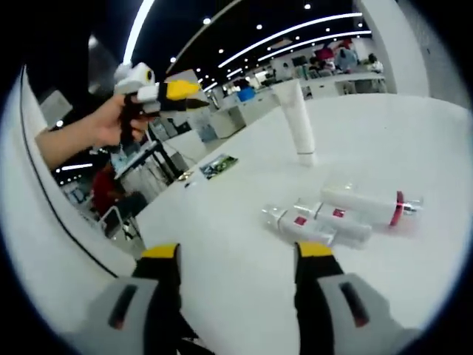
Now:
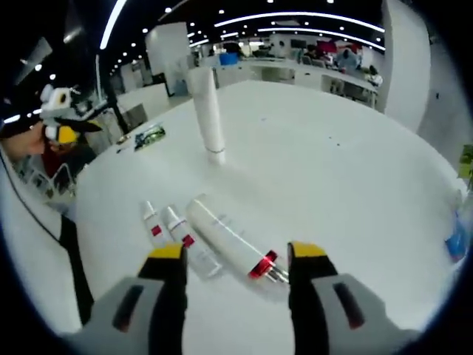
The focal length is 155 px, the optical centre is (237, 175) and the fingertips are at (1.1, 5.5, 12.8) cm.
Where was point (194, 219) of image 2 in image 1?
[332, 197]
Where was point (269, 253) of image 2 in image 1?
[397, 193]
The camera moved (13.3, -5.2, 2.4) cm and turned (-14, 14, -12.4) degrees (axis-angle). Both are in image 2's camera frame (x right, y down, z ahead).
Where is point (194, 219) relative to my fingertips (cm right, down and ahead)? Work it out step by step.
Match in image 1: (332, 197)
Lens distortion: too large to triangulate
Estimated depth ~ 18.5 cm
Right of the camera ~ -5.5 cm
Down from the camera ~ 5.5 cm
From the fingertips = (right, down, depth) - fingertips = (-5.5, 5.5, 18.5) - (1.1, 5.5, 12.8) = (-6.6, 0.0, 5.7) cm
Is that point where the fingertips would close? no
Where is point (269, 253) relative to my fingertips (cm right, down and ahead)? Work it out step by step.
Match in image 1: (397, 193)
Lens distortion: too large to triangulate
Estimated depth ~ 14.4 cm
Right of the camera ~ 3.3 cm
Down from the camera ~ 8.0 cm
From the fingertips = (right, down, depth) - fingertips = (3.3, 8.0, 14.4) - (1.1, 5.5, 12.8) = (2.2, 2.5, 1.6) cm
Is that point where the fingertips would close? no
